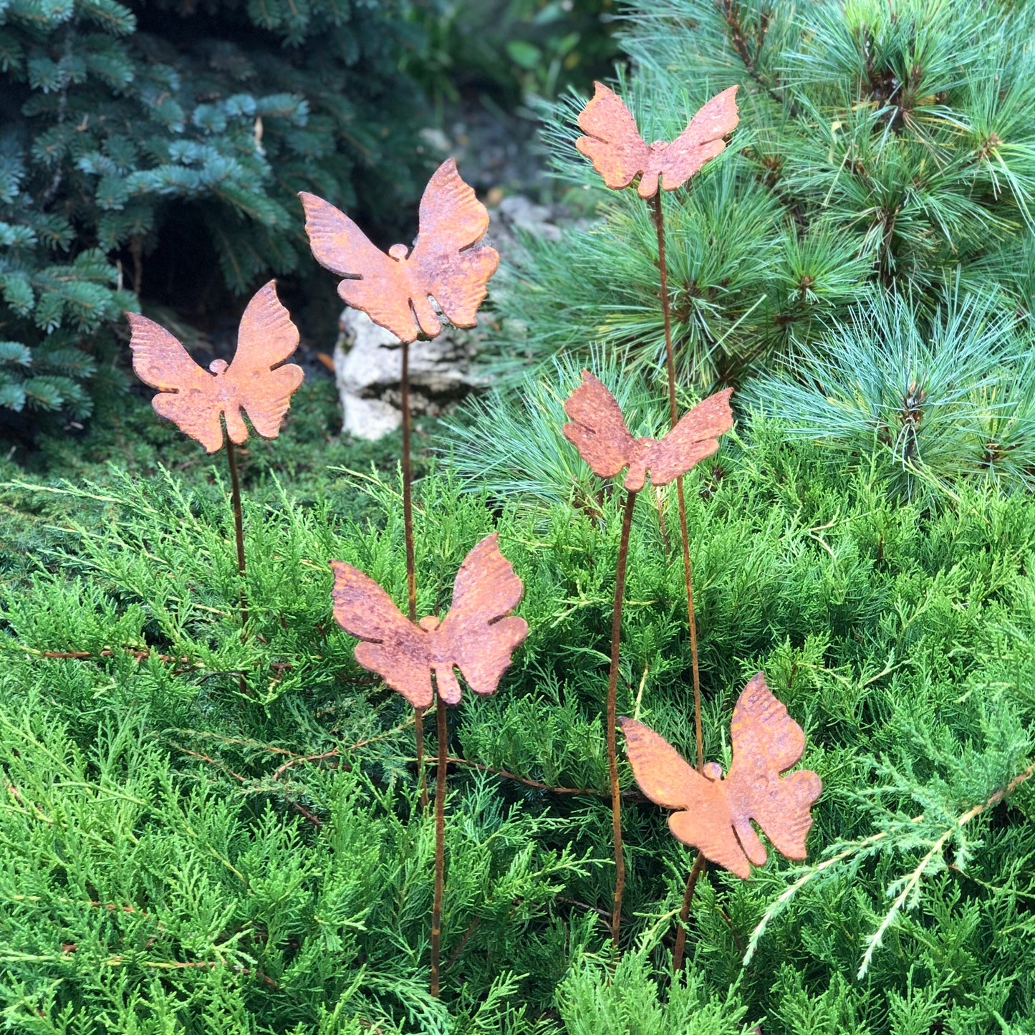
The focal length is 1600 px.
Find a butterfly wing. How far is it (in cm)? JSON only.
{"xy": [764, 779], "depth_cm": 80.1}
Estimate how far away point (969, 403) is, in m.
1.150
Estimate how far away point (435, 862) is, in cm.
86.3
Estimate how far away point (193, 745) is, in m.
0.958
